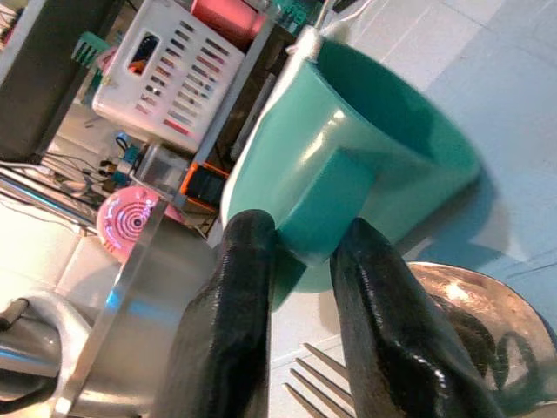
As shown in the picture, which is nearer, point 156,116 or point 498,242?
point 498,242

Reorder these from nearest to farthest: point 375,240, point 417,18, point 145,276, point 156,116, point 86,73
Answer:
point 375,240 → point 417,18 → point 145,276 → point 156,116 → point 86,73

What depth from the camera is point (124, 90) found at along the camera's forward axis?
584mm

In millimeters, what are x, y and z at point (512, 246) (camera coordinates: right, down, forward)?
(76, 12, 115)

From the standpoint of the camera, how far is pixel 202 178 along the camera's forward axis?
0.565 metres

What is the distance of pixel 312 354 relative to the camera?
183 millimetres

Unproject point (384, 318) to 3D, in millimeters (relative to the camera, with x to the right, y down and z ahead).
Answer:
(18, 19, 60)

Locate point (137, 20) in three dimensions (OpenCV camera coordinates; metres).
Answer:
(-0.233, -0.312, 0.581)

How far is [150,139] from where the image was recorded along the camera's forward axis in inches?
26.18

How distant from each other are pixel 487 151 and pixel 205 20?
0.641 metres

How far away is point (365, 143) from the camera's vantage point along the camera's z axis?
3.77 inches

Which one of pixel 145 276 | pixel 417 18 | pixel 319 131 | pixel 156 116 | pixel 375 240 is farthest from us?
pixel 156 116

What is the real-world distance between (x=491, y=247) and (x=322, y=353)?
0.305ft

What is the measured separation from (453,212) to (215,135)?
55.0 centimetres

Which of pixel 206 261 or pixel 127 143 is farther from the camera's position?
pixel 127 143

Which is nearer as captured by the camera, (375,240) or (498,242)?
(375,240)

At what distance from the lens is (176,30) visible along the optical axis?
0.605m

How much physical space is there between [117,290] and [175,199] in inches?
12.57

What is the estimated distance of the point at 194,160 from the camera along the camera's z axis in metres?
0.646

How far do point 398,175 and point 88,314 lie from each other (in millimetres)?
894

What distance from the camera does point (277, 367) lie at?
0.695ft

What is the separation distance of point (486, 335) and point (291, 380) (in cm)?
11.9

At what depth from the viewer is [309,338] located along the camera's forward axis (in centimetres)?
19.2
